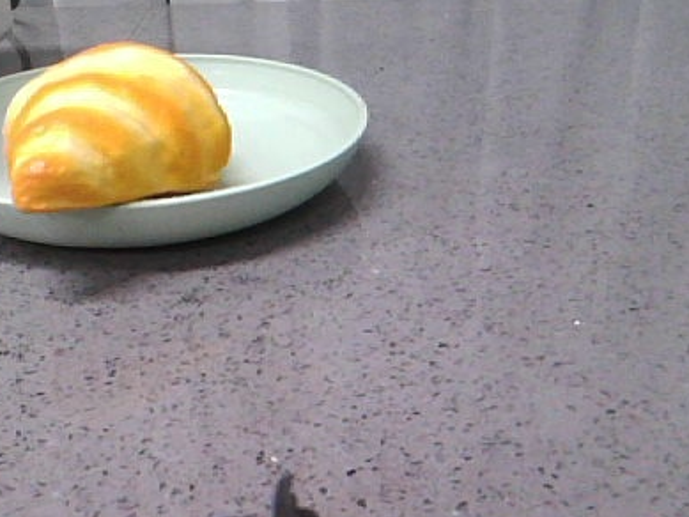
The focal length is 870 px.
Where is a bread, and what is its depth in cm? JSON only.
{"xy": [121, 124], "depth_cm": 28.4}
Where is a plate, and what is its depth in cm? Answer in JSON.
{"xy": [298, 121], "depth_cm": 41.2}
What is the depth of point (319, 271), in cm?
30.7
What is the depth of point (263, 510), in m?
0.207
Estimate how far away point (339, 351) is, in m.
0.264
